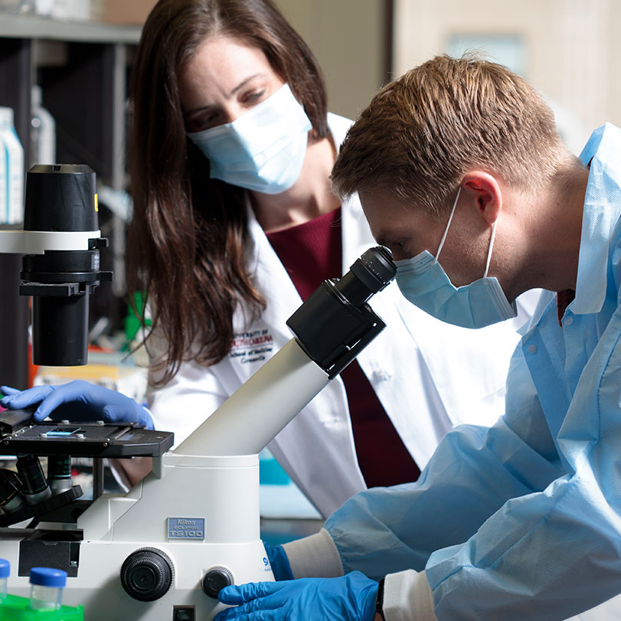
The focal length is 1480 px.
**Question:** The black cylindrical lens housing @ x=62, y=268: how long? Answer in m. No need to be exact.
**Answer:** 0.2 m

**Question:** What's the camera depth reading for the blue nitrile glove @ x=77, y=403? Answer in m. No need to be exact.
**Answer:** 1.4 m

